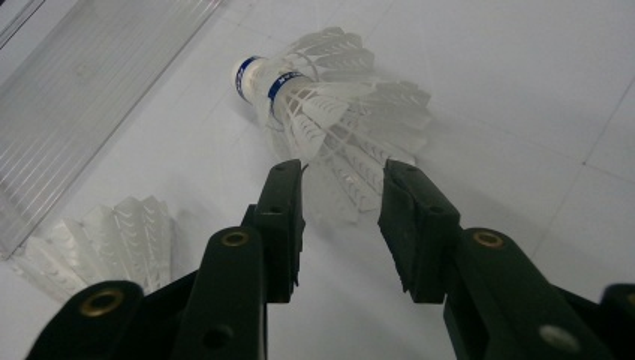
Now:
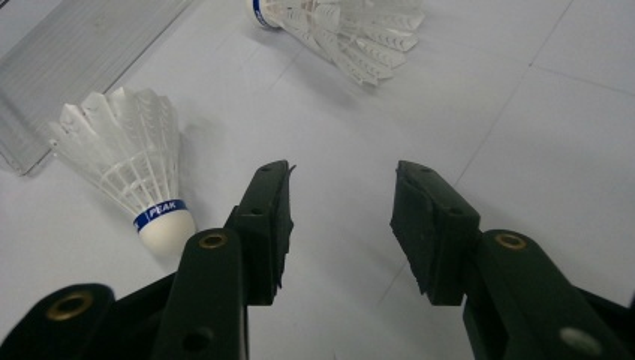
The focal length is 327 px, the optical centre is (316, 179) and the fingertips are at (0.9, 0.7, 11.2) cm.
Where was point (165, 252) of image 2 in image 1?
out of view
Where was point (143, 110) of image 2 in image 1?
[124, 226]
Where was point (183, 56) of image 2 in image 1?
[172, 120]
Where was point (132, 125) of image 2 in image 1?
[112, 248]
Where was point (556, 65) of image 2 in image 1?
[613, 167]
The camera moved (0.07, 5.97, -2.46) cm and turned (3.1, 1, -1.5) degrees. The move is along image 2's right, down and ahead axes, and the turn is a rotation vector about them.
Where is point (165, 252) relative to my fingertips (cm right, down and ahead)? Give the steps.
Match in image 1: out of view, so can't triangulate
Depth ≈ 15.6 cm
Right of the camera = (x − centre x) × depth / focal length = (165 − 316) × 15.6 / 327 = -7.2 cm
Down from the camera = (y − centre y) × depth / focal length = (252 − 179) × 15.6 / 327 = 3.5 cm
From the fingertips = (right, down, depth) − fingertips = (-7.2, 3.5, 15.6) − (0.9, 0.7, 11.2) = (-8.1, 2.8, 4.4) cm
Would the fingertips close on that exact spot? no
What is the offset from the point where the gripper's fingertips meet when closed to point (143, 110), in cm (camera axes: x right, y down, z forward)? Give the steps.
Match in image 1: (124, 226)
Lens distortion: small
Without the rotation = (124, 226) rotated by (-3.1, -1, 1.5) degrees = (113, 240)
Shift in y = 240 − 110 = 130 px
Pixels from centre = 240 − 179 = 61 px
Depth = (focal length × move down − pixels from centre × move ahead) / shift = (327 × 5.97 − 61 × (-2.46)) / 130 = (1952.19 − (-150.06)) / 130 = 2102.25 / 130 = 16.2 cm
Right of the camera ≈ -8.7 cm
Down from the camera ≈ -3.5 cm
From the fingertips = (right, down, depth) − fingertips = (-8.7, -3.5, 16.2) − (0.9, 0.7, 11.2) = (-9.6, -4.2, 5.0) cm
Would the fingertips close on that exact spot? no
